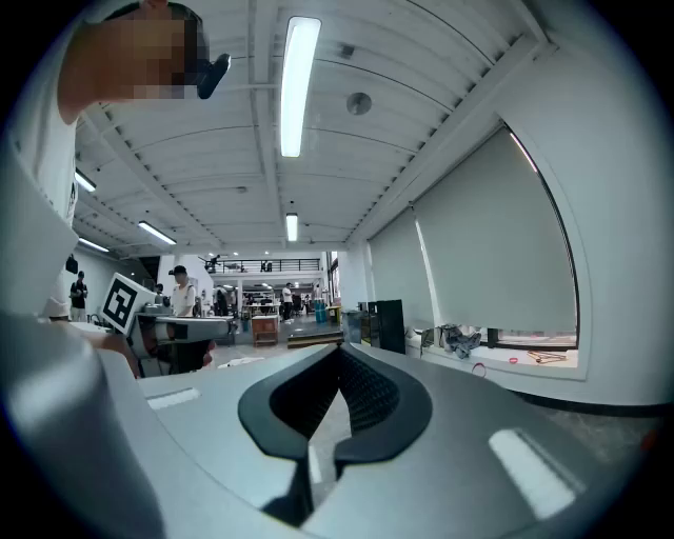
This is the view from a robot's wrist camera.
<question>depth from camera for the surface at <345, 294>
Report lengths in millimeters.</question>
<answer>5295 mm.</answer>
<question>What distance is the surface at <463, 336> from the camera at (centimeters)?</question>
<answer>143.7 cm.</answer>
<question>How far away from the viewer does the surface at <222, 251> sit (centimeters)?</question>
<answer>408.2 cm.</answer>
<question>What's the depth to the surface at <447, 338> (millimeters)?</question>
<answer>1516 mm.</answer>
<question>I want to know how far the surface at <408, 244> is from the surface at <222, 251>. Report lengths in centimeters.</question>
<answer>492.2 cm.</answer>
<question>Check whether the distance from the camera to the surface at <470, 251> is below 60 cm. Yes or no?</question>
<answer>No.</answer>
